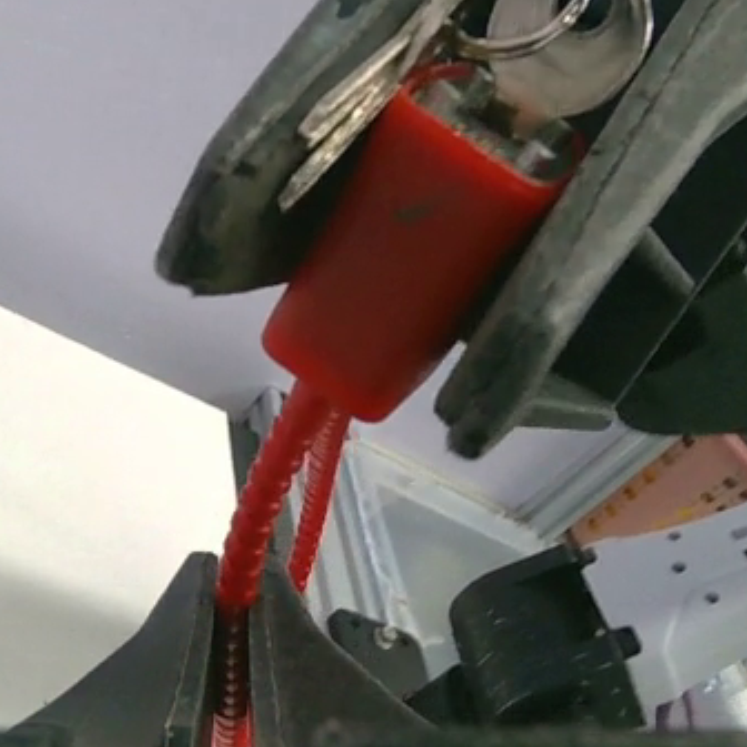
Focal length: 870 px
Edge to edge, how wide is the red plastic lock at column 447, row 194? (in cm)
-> 1.6 centimeters
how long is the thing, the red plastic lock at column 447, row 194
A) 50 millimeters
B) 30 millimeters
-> B)
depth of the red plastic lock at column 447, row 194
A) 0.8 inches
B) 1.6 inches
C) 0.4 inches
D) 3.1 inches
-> D)
